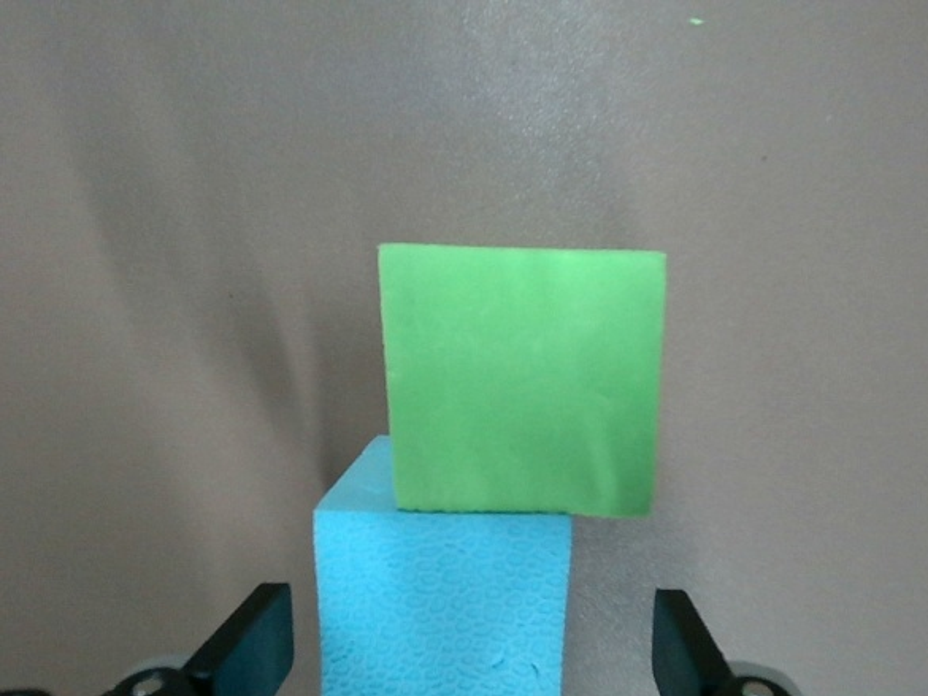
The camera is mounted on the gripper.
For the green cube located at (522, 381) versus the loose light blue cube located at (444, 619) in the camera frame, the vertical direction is up.
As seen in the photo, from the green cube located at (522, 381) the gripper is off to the left.
